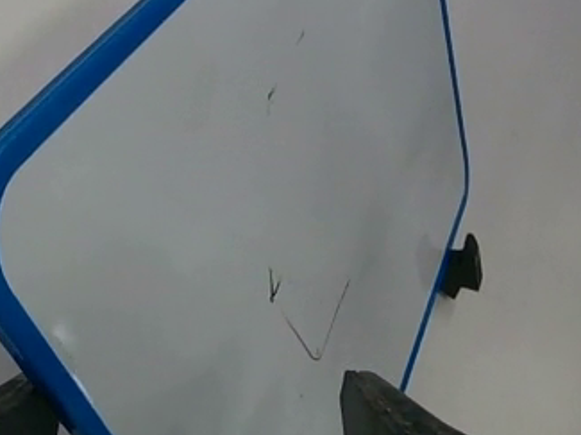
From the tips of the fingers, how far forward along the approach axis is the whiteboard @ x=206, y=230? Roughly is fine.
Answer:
~4 centimetres.
